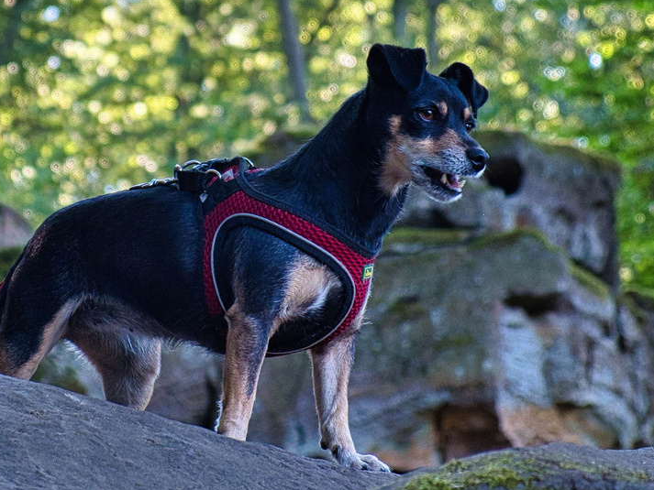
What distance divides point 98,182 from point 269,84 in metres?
5.13

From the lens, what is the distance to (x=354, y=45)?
3239 centimetres

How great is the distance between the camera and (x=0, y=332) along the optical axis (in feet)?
17.9

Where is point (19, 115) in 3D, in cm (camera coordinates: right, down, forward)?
(-639, -271, 2629)

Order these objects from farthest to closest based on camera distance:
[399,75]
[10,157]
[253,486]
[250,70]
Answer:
1. [250,70]
2. [10,157]
3. [399,75]
4. [253,486]

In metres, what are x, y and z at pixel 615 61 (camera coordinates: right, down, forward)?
(4.22, -2.69, 17.41)

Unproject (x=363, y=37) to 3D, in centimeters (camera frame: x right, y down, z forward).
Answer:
(99, -555, 3239)

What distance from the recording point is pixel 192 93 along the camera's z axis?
92.7 ft

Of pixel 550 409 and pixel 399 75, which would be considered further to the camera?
pixel 550 409

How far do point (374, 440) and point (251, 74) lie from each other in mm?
19192

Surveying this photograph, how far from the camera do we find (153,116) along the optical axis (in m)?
26.9

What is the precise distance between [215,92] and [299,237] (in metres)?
23.4

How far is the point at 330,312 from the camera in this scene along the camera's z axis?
5.27m

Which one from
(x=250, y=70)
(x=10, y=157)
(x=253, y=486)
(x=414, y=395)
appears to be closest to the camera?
(x=253, y=486)

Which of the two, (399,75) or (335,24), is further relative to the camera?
(335,24)

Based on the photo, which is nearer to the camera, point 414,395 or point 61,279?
point 61,279

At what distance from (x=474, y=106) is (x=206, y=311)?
1.54m

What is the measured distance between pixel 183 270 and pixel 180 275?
25 mm

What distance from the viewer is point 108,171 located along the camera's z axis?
25.6 metres

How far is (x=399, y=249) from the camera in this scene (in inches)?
469

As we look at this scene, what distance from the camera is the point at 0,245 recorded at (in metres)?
15.2

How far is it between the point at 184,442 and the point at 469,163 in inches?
69.1

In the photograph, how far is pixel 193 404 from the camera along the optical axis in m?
11.2
